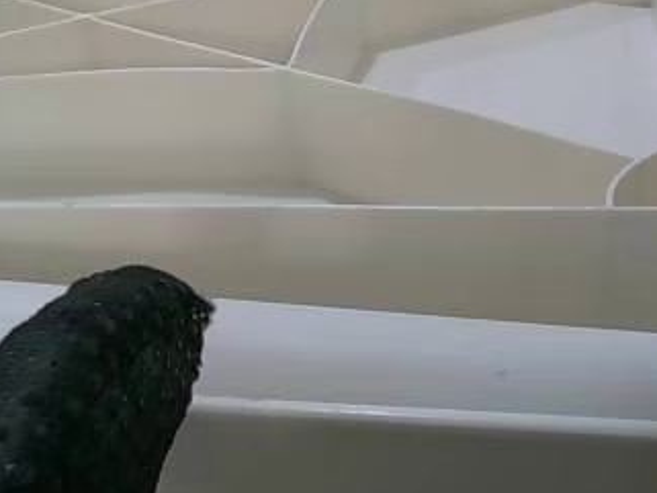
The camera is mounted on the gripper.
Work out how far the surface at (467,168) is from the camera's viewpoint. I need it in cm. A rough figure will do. 17 centimeters.
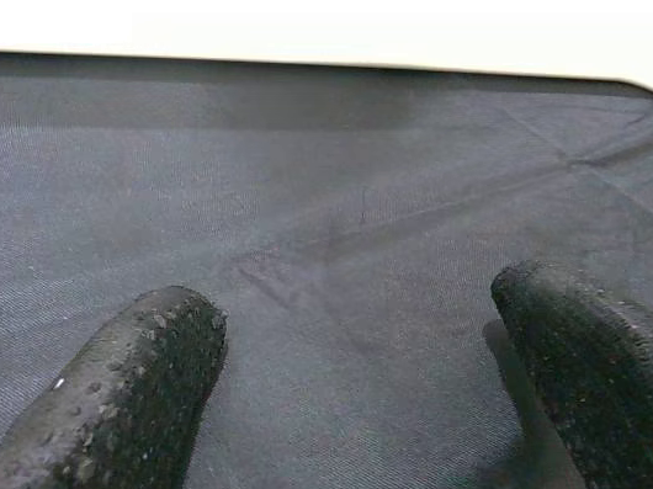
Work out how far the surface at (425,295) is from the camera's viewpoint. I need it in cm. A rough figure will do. 13 centimeters.
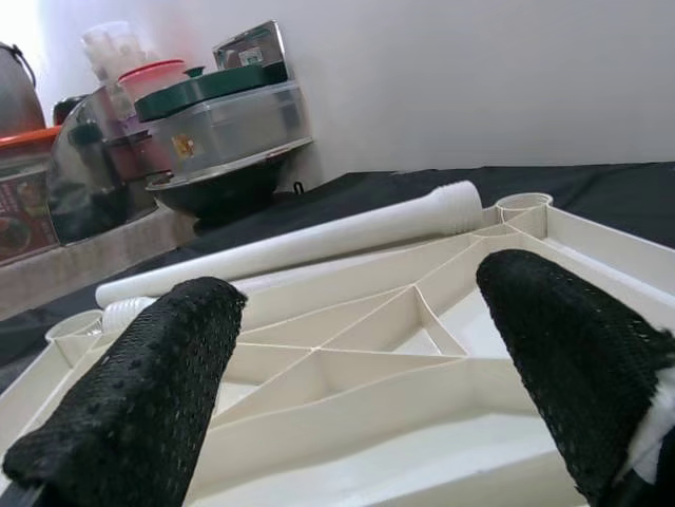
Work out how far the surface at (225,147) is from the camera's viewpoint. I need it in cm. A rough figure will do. 90 centimeters.
